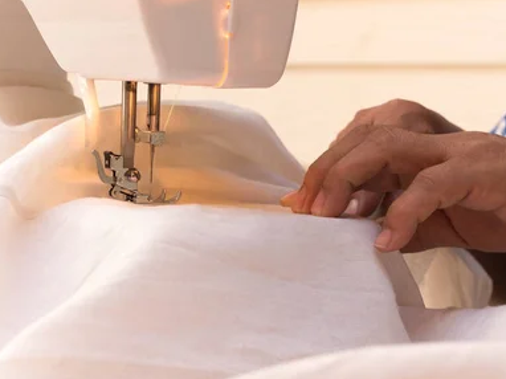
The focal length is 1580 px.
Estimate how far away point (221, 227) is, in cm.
63.2
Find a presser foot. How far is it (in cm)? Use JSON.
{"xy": [127, 182], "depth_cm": 70.8}
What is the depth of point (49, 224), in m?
0.662
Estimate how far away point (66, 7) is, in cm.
69.3
